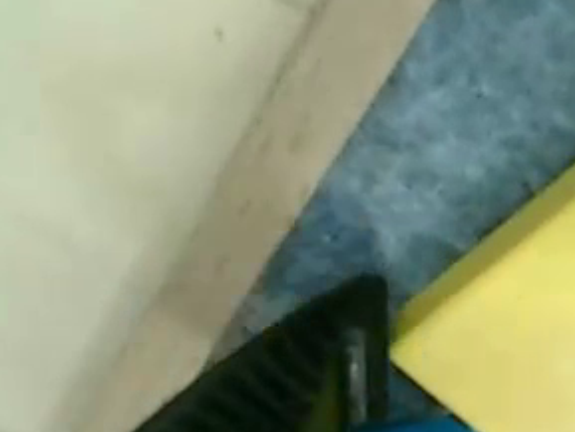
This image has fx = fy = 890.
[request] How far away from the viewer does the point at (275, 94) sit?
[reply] 0.098 metres
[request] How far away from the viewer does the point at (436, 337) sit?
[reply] 0.111 metres
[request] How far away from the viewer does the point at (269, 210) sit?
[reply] 0.104 metres
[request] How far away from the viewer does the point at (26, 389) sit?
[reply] 0.132 metres
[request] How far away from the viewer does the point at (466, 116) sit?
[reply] 0.104 metres
